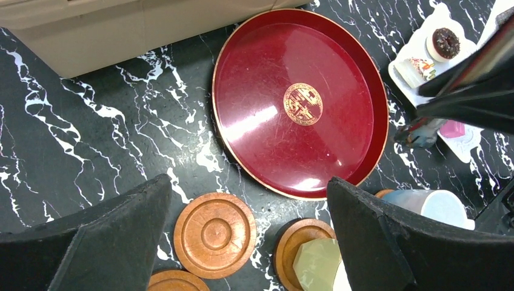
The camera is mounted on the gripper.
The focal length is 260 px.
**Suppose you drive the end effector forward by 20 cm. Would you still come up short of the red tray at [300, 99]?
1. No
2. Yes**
2. Yes

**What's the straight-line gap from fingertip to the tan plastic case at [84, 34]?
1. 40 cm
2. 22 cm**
2. 22 cm

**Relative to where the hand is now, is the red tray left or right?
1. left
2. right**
2. right

